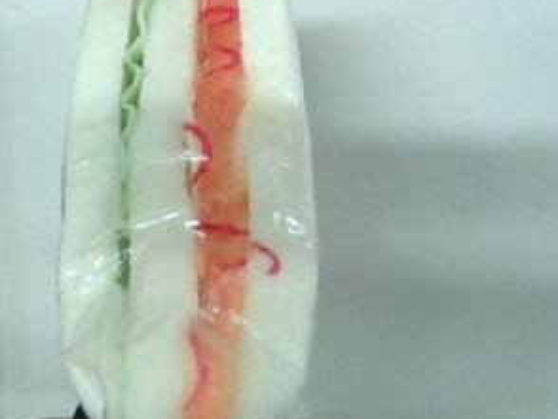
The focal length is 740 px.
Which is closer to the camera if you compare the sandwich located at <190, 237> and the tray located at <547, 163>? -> The sandwich.
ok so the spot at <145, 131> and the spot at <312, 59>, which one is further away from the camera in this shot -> The spot at <312, 59>.
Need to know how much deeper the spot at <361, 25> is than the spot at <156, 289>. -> Roughly 148 millimetres.
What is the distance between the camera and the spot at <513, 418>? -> Roughly 317 millimetres.
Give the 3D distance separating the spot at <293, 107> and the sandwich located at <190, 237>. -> Roughly 34 millimetres.
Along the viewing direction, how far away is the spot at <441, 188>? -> Roughly 292 millimetres.
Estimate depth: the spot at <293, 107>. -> Roughly 145 millimetres.
